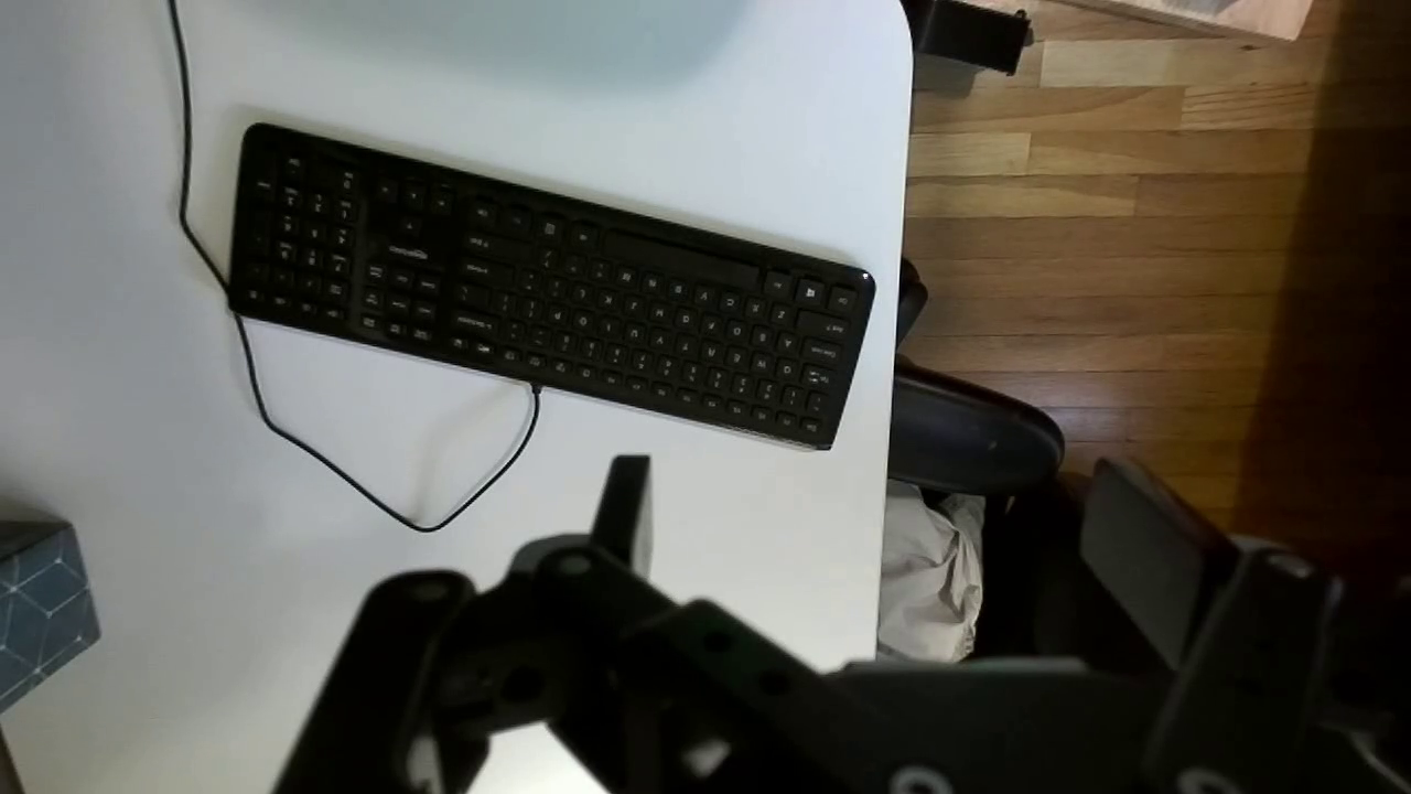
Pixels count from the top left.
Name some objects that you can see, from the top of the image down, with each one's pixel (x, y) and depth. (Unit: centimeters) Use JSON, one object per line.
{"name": "black keyboard", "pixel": [333, 238], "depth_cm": 57.1}
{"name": "white cloth", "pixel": [932, 590], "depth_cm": 95.0}
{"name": "blue patterned box", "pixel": [47, 617], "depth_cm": 63.1}

